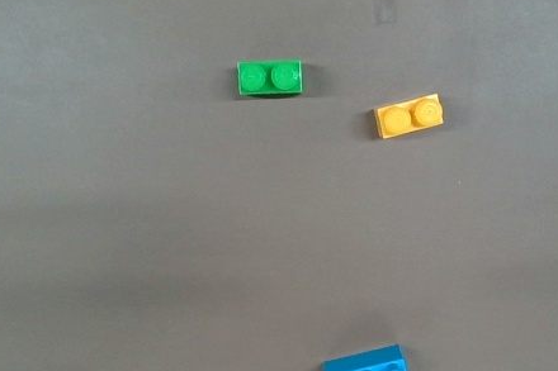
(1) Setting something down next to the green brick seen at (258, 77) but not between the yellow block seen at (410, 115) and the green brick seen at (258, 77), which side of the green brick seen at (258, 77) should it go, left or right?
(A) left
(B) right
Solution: (A) left
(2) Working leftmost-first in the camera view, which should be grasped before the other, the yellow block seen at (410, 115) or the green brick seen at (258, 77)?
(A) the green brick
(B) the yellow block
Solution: (A) the green brick
